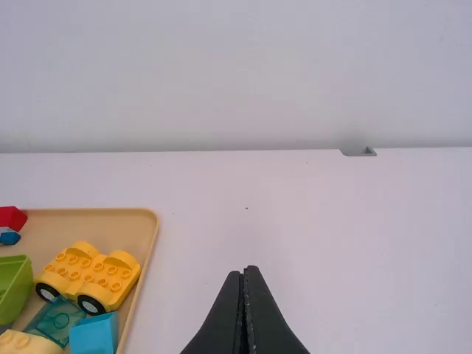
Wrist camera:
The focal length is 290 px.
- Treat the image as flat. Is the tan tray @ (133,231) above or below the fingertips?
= above
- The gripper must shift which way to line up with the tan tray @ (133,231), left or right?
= left
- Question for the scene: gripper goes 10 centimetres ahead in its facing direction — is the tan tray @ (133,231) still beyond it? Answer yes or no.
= yes
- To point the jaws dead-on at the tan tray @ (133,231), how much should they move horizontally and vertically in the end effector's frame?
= 14.2 centimetres left, 15.2 centimetres down
